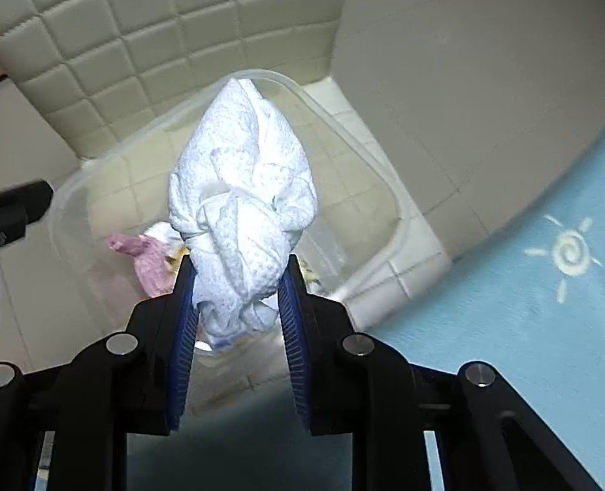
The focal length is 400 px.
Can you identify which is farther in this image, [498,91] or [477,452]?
[498,91]

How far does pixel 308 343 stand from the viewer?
0.085 metres

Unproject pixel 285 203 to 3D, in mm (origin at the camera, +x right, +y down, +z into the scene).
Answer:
(-5, -12, 118)

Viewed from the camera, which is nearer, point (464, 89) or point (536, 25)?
point (464, 89)

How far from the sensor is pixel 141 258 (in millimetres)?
422

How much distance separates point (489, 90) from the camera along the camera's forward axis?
1137 millimetres

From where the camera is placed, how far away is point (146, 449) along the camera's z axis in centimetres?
14.8

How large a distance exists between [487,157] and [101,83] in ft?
3.392

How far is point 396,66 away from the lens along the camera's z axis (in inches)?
44.75

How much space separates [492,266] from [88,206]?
13.20 inches

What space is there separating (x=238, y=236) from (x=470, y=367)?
0.220 feet

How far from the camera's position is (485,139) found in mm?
1086

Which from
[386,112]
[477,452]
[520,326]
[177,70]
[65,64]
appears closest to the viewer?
[477,452]

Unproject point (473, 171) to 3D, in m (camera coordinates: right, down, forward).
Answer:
(0.487, -0.188, 1.054)

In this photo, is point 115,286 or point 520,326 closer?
point 520,326

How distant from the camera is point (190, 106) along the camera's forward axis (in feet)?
1.134

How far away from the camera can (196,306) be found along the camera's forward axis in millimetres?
106

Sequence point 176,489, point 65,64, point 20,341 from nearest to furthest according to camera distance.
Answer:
point 176,489, point 65,64, point 20,341

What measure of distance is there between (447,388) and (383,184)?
0.273m

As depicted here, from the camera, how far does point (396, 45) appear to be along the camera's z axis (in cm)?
116.3

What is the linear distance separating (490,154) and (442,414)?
1163mm

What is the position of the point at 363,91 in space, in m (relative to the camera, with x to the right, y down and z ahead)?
(0.188, -0.438, 1.105)
